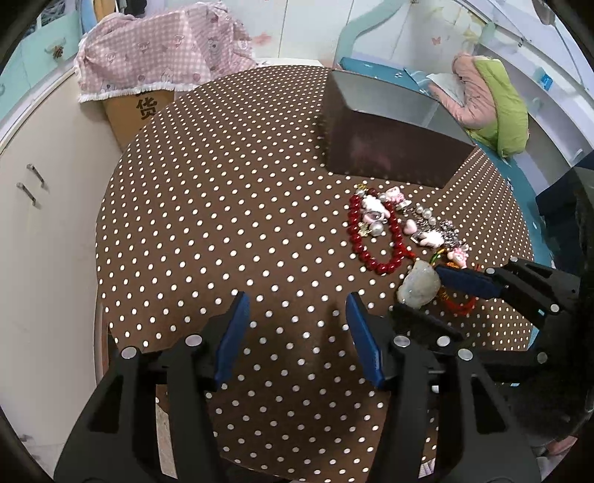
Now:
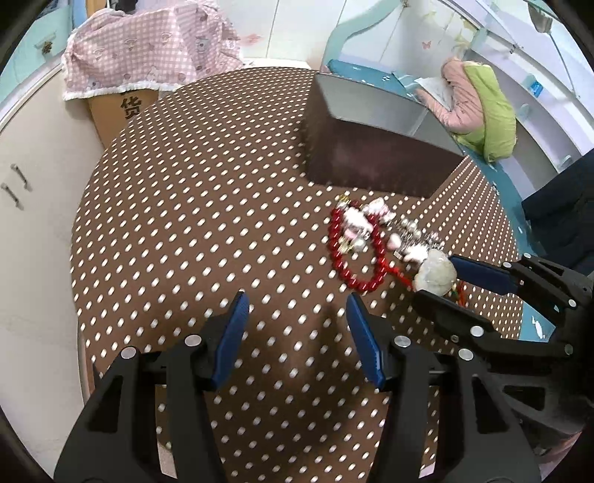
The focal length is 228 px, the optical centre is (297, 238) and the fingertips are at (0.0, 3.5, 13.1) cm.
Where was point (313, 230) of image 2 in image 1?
[334, 215]
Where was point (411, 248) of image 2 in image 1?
[426, 233]
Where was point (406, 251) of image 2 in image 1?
[422, 236]
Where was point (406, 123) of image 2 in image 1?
[420, 116]
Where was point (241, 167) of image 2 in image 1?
[263, 159]
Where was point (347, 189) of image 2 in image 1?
[365, 178]
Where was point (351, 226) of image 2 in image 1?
[369, 212]
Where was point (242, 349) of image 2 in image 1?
[250, 337]
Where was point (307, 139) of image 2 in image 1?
[325, 132]
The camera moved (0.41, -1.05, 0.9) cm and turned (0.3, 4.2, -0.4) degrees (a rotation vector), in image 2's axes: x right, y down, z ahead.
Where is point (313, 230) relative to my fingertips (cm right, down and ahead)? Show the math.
Match in image 1: (334, 215)
Lens distortion: small
With the camera's turn undone = (334, 215) rotated by (-0.3, -4.2, 0.4) degrees = (317, 217)
Parallax in y = 217 − 230 = -13 px
Pixels from centre = 217 − 238 = -21 px
Depth = (focal length × move down − pixels from centre × move ahead) ÷ parallax = (228 × (-1.05) − (-21) × 0.9) ÷ (-13) = (-239.4 − (-18.9)) ÷ (-13) = -220.5 ÷ (-13) = 17.0 cm
Right of the camera = (x − centre x) × depth ÷ focal length = (313 − 297) × 17.0 ÷ 228 = 1.2 cm
Down from the camera = (y − centre y) × depth ÷ focal length = (230 − 238) × 17.0 ÷ 228 = -0.6 cm
From the fingertips = (right, down, depth) − fingertips = (1.2, -0.6, 17.0) − (0.0, 3.5, 13.1) = (1.2, -4.1, 3.9) cm
If I closed now, would that point be between the fingertips? no
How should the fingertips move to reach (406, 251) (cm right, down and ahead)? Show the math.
Match in image 1: (422, 236)
Lens distortion: too large to triangulate
Estimated depth ≈ 17.0 cm
Right of the camera ≈ 8.9 cm
Down from the camera ≈ 1.0 cm
From the fingertips = (right, down, depth) − fingertips = (8.9, 1.0, 17.0) − (0.0, 3.5, 13.1) = (8.9, -2.5, 3.9) cm
If I closed now, would that point be between the fingertips? no
